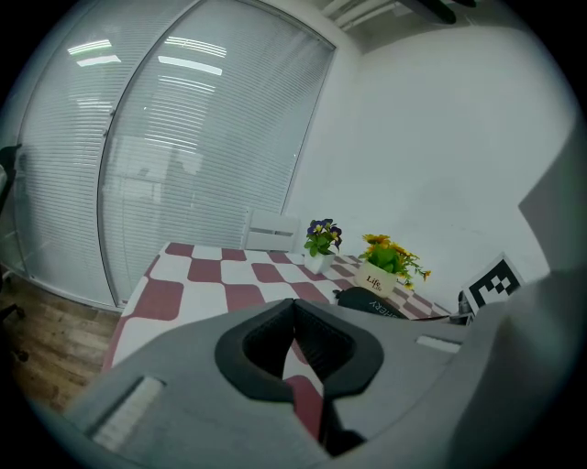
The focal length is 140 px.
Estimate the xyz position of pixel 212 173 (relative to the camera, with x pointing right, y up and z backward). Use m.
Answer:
(-0.409, 0.299, -0.603)

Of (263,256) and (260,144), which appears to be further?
(260,144)

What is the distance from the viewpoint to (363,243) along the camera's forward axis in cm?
68.1

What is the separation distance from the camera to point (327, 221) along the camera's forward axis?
377mm

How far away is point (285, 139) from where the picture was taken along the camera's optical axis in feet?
2.385

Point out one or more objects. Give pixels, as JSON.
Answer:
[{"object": "case", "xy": [371, 302]}]

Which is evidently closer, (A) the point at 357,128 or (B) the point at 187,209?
(B) the point at 187,209

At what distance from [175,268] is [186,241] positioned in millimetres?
533

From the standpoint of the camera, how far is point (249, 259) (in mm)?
353

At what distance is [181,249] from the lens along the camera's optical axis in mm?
280

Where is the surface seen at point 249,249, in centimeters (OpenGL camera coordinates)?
(-26.4, -9.7, -78.4)

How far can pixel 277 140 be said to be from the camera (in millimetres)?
706

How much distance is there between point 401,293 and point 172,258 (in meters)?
0.666

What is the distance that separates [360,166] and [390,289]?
69.4cm

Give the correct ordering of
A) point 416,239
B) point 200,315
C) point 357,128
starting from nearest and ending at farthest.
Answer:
point 200,315
point 416,239
point 357,128

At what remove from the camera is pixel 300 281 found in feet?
1.063

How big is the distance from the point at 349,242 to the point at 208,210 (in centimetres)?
78.3

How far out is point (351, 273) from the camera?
1.508ft
